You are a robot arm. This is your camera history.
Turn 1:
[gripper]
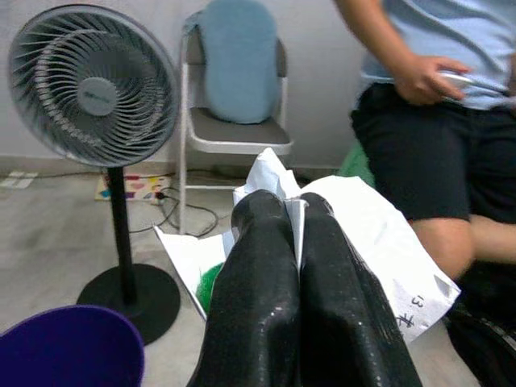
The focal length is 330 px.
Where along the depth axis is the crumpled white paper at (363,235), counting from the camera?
Depth: 111 mm.
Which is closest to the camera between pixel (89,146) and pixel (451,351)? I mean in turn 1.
Pixel (89,146) is closer to the camera.
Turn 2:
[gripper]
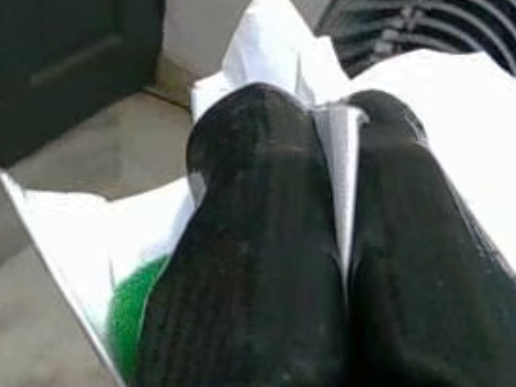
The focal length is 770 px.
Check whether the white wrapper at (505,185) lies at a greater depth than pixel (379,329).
yep
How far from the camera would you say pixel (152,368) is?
Close to 63 mm.
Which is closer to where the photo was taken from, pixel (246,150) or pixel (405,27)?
Pixel (246,150), it seems.
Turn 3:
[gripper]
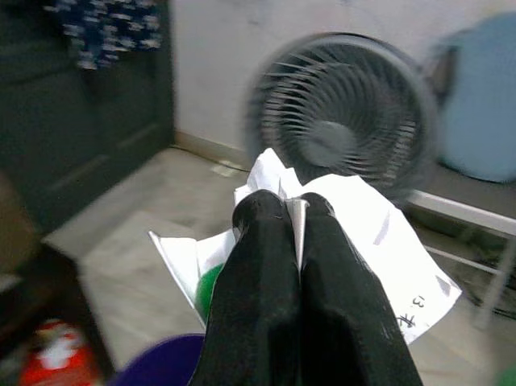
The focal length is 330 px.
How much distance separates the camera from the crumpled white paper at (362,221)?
I'd estimate 117 mm.
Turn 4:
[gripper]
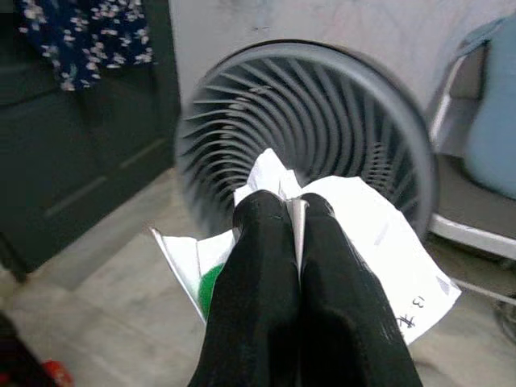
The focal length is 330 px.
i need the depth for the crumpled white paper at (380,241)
Roughly 113 mm from the viewpoint.
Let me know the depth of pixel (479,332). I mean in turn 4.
Its depth is about 888 mm.
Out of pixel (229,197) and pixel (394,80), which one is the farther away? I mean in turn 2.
I think pixel (394,80).
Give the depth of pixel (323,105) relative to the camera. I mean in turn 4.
268 mm, roughly.
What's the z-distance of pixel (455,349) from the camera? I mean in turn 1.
Somewhere near 1030 mm.
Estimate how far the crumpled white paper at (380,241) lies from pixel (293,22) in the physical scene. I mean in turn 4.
My estimate is 1026 mm.
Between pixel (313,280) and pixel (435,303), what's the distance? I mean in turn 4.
Just about 66 mm.
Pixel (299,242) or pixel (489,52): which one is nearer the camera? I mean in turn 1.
Looks like pixel (299,242).
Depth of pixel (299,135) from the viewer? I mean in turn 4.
288 mm or so.
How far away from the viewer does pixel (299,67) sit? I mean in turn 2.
The camera is 112 mm from pixel (299,67).
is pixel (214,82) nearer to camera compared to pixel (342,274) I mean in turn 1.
nope
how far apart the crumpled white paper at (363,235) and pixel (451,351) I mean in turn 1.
About 1172 mm apart.
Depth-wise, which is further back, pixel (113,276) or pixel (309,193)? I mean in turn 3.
I'd go with pixel (113,276).
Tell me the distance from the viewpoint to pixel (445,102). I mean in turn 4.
Pixel (445,102) sits about 836 mm away.
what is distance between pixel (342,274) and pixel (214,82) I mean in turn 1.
It's about 1210 mm.
